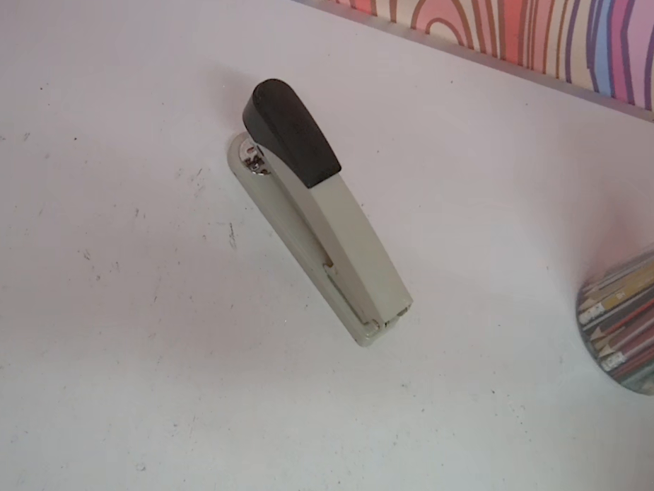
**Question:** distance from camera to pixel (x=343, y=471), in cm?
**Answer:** Approximately 24.7 cm.

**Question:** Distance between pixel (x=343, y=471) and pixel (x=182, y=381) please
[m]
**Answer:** Approximately 0.098 m.

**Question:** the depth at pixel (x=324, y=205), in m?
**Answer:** Approximately 0.262 m.

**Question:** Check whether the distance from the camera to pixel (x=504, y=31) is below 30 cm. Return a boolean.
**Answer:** False

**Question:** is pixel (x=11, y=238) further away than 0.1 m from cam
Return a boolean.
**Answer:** True

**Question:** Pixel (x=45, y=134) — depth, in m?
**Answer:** Approximately 0.281 m.

